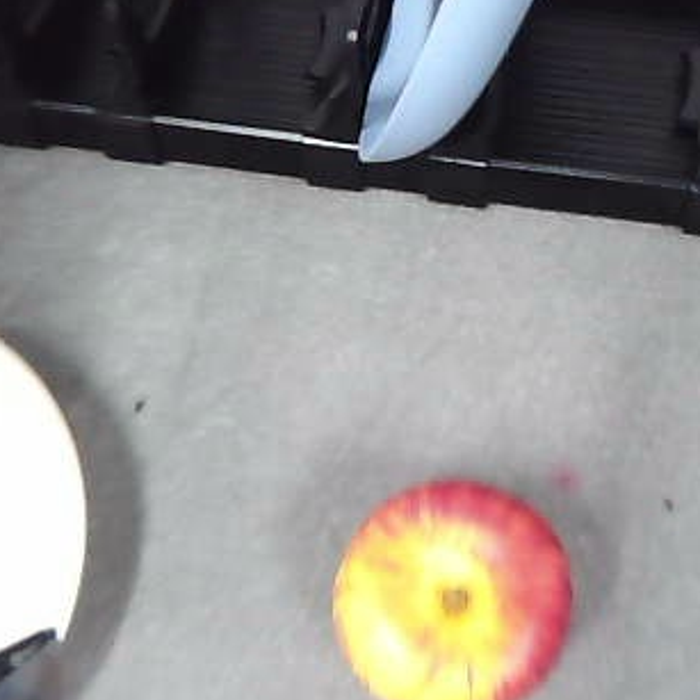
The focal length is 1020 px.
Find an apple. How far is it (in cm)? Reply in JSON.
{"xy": [452, 589], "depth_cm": 29.2}
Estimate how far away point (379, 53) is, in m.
0.42
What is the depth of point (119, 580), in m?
0.36
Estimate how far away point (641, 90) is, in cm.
41.9
